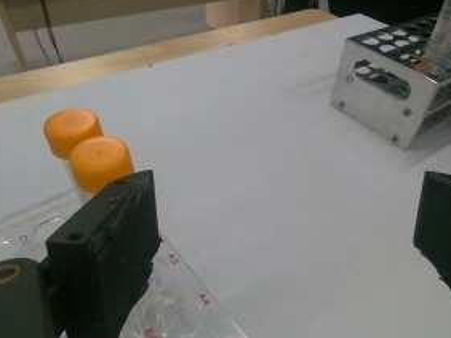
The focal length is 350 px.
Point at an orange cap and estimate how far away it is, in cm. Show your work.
Location: (72, 125)
Edge pixels: (49, 142), (96, 118)
Apparent size = √((96 - 49)² + (142 - 118)²) = 53 px
Physical size ≈ 2.0 cm
Distance from the camera = focal length · physical size / apparent size = 350 · 2.0 / 53 = 13.2 cm
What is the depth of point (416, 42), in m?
0.34
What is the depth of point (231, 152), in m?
0.32
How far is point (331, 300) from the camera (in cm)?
22.0
